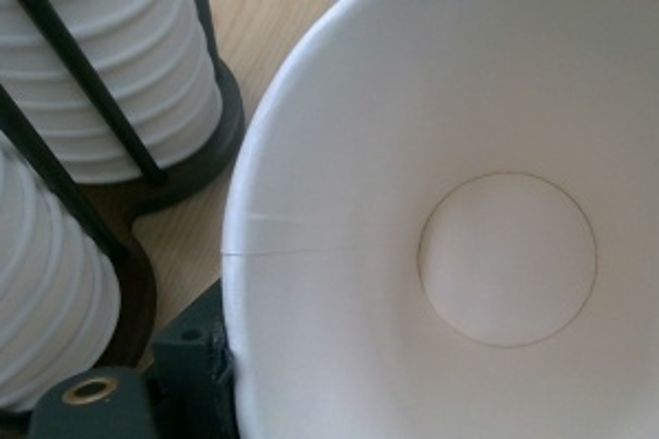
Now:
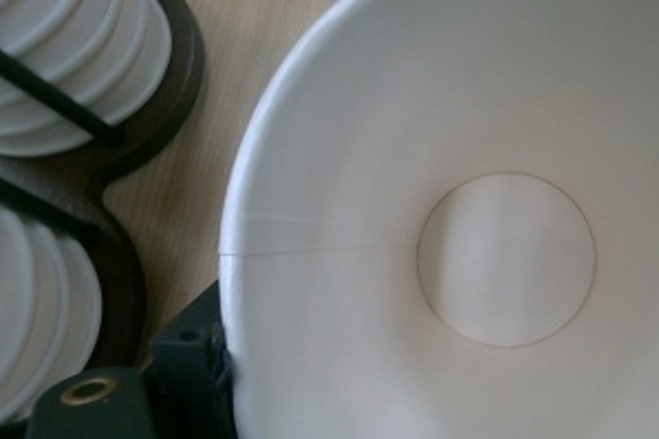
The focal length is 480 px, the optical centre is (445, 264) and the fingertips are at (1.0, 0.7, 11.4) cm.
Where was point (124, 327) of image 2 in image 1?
[134, 338]
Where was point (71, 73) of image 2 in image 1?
[146, 121]
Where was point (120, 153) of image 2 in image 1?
[160, 191]
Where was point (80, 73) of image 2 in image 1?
[153, 122]
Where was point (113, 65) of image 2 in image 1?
[179, 120]
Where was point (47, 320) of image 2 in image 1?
[78, 317]
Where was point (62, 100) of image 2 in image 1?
[134, 139]
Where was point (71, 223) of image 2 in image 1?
[110, 241]
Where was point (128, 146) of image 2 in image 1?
[168, 187]
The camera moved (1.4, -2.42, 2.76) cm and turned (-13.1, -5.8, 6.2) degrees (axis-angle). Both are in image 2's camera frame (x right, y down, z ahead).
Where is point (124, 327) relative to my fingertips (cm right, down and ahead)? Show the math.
In image 1: (134, 338)
Lens distortion: small
Corrected for the turn = (134, 338) rotated by (13.1, 5.8, -6.2) degrees = (206, 255)
Shift in x = 206 - 124 = 82 px
Pixels from centre = 206 - 445 = -239 px
Depth = (focal length * move right - pixels from centre * move ahead) / shift = (480 * 1.4 - (-239) * 2.76) / 82 = (672 - (-659.64)) / 82 = 1331.64 / 82 = 16.2 cm
Right of the camera = (x - centre x) * depth / focal length = (124 - 445) * 16.2 / 480 = -10.8 cm
Down from the camera = (y - centre y) * depth / focal length = (327 - 264) * 16.2 / 480 = 2.1 cm
Offset = (right, down, depth) - fingertips = (-10.8, 2.1, 16.2) - (1.0, 0.7, 11.4) = (-11.8, 1.4, 4.8) cm
Between the fingers? no
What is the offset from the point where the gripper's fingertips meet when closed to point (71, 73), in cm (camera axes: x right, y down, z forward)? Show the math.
In image 1: (146, 121)
Lens distortion: small
Corrected for the turn = (146, 121) rotated by (13.1, 5.8, -6.2) degrees = (167, 37)
Shift in x = 167 - 71 = 96 px
Pixels from centre = 167 - 445 = -278 px
Depth = (focal length * move right - pixels from centre * move ahead) / shift = (480 * 1.4 - (-278) * 2.76) / 96 = (672 - (-767.28)) / 96 = 1439.28 / 96 = 15.0 cm
Right of the camera = (x - centre x) * depth / focal length = (71 - 445) * 15.0 / 480 = -11.7 cm
Down from the camera = (y - centre y) * depth / focal length = (73 - 264) * 15.0 / 480 = -6.0 cm
Offset = (right, down, depth) - fingertips = (-11.7, -6.0, 15.0) - (1.0, 0.7, 11.4) = (-12.7, -6.7, 3.6) cm
Between the fingers? no
